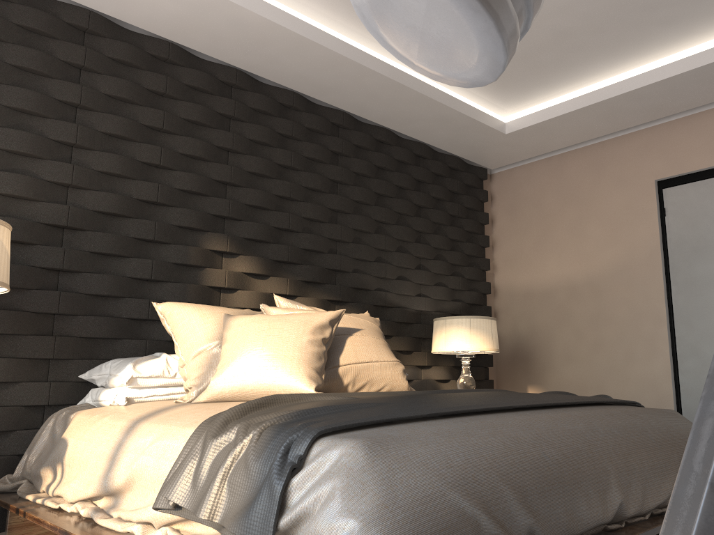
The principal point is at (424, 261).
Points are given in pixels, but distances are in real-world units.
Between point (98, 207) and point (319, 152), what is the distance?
142 cm

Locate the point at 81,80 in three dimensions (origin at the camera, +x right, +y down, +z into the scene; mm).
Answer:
(-1665, -879, 2978)

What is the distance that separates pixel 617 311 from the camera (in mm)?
4465

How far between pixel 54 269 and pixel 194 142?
3.20ft

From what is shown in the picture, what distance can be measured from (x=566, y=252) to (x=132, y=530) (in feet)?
12.3

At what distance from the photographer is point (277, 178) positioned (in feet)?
12.2

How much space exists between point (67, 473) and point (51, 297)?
0.86 metres

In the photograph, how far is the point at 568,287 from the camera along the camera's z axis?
15.7 ft

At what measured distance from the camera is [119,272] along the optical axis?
2969 mm

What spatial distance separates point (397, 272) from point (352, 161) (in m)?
0.84

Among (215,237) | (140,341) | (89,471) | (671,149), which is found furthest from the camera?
(671,149)

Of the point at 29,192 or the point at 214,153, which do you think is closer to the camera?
the point at 29,192

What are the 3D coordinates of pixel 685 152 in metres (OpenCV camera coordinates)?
(1.82, -0.76, 4.27)

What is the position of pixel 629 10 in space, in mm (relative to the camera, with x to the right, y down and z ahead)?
(1128, -1380, 3374)

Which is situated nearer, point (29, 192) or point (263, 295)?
point (29, 192)

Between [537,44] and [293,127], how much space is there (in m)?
1.58

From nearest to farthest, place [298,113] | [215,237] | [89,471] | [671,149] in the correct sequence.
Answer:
[89,471] < [215,237] < [298,113] < [671,149]

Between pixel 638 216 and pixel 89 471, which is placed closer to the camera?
pixel 89 471

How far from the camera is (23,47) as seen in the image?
109 inches

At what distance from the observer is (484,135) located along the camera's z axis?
4612mm

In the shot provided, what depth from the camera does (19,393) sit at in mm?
2594

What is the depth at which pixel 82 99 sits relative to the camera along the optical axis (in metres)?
2.93

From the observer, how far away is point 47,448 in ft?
8.09
